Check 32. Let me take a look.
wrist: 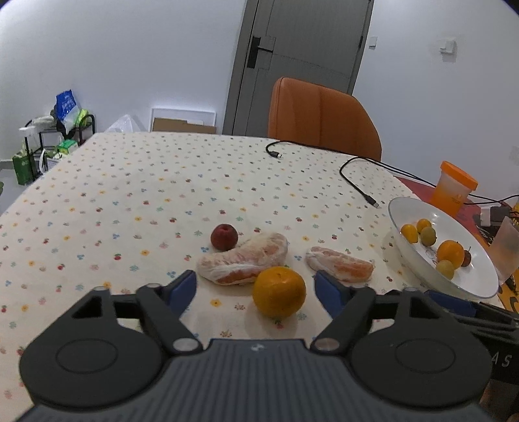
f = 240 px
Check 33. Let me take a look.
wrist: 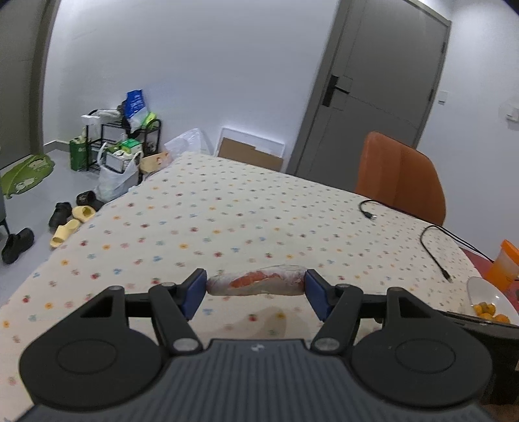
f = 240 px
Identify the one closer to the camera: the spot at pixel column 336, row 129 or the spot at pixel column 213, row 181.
the spot at pixel column 213, row 181

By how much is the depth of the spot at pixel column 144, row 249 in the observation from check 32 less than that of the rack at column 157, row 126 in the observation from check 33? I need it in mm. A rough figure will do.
1371 millimeters

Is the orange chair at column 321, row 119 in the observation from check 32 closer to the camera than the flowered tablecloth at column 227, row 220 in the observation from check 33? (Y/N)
N

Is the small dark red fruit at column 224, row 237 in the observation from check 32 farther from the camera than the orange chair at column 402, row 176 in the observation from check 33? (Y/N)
N

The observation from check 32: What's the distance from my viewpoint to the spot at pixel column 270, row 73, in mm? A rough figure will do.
about 1410 millimeters

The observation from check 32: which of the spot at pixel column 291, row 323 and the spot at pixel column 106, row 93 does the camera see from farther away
the spot at pixel column 106, row 93

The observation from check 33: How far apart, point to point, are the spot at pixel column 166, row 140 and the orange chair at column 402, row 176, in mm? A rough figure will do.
about 1586 millimeters

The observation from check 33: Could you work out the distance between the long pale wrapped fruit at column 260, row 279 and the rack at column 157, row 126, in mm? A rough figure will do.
about 1753 millimeters

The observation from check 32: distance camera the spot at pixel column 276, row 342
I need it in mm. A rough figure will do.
about 61 millimeters

